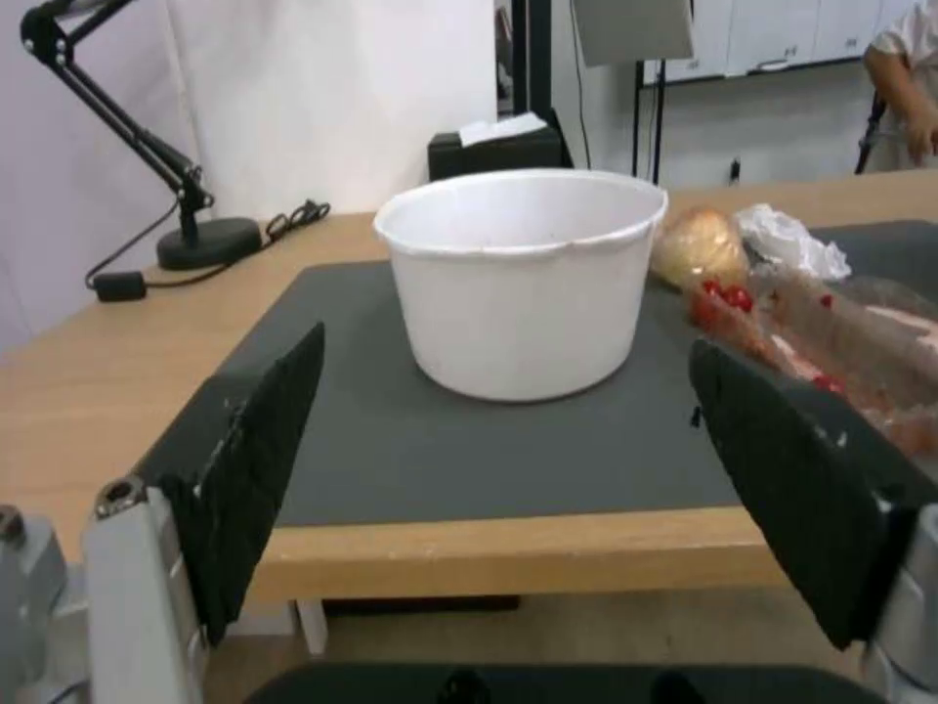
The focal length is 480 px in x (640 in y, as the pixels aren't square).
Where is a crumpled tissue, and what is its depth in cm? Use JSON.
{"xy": [787, 239], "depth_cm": 53.2}
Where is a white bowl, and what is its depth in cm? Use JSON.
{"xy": [523, 284], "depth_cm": 31.5}
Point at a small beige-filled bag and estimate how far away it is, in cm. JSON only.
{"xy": [697, 244], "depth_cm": 47.0}
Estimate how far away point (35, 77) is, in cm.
82.9
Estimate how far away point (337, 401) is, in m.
0.387
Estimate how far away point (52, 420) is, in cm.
40.2
